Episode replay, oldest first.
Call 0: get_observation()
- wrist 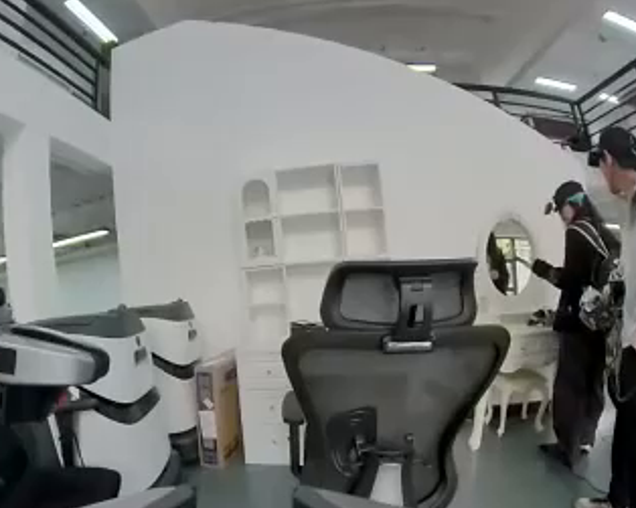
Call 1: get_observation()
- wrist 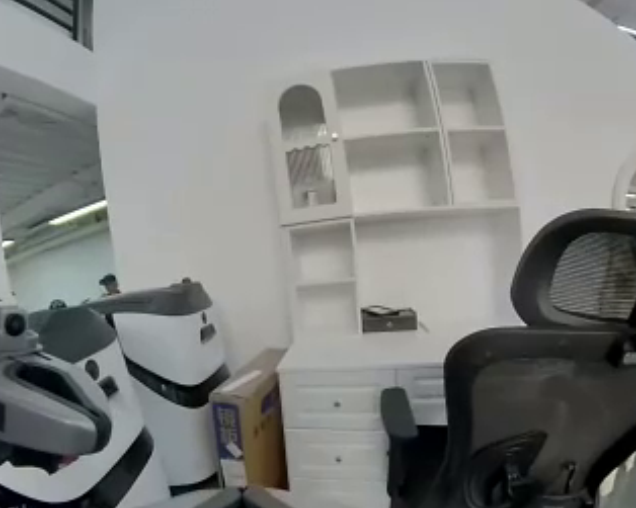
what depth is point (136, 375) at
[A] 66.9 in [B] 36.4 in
B
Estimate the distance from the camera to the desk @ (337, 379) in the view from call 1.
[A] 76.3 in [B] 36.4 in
B
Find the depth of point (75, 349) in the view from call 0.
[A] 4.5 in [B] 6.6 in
B
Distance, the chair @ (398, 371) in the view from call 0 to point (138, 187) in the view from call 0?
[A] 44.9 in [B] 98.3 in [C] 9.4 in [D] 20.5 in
B
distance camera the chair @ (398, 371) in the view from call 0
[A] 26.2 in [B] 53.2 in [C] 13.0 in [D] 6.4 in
A
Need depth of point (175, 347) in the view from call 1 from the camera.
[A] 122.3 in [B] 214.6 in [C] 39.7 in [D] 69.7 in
C
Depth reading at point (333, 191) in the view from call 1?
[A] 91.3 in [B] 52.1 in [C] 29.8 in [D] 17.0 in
B
